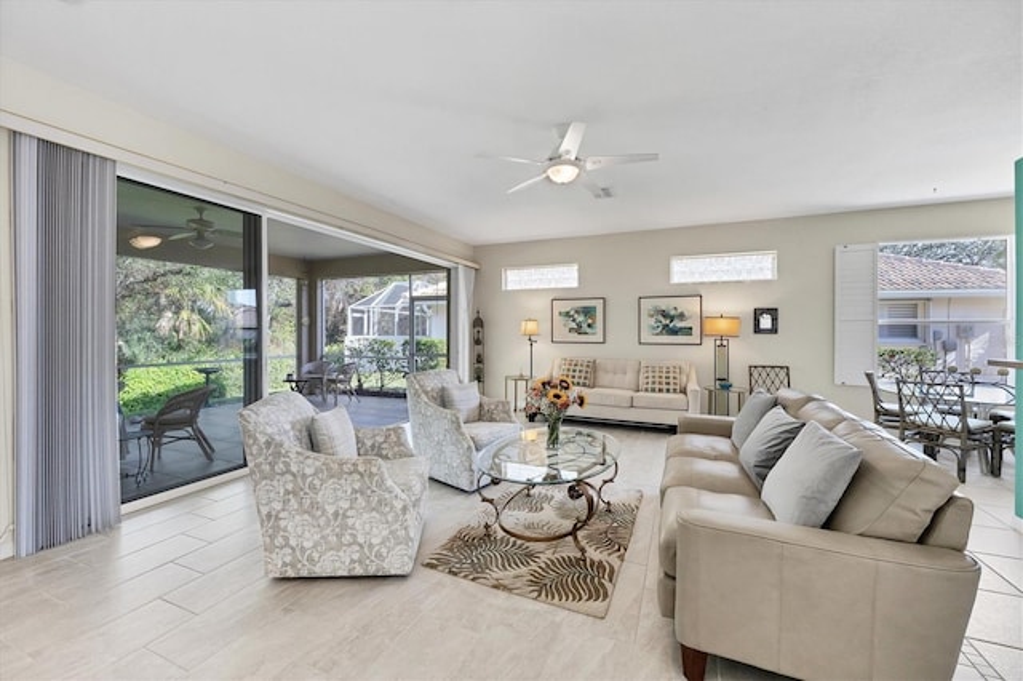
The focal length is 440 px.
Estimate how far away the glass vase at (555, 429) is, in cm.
314.3
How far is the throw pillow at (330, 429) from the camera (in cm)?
255.7
